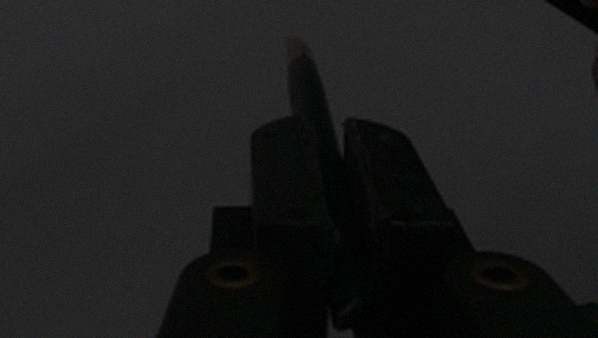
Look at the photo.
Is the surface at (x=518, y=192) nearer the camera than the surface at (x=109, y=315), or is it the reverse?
the surface at (x=109, y=315)
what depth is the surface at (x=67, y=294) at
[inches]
9 in
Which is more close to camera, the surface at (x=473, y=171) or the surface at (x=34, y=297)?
the surface at (x=34, y=297)
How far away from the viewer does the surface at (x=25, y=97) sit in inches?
11 in
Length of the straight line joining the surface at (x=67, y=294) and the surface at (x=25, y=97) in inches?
4 in
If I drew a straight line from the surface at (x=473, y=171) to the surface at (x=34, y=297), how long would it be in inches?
9 in
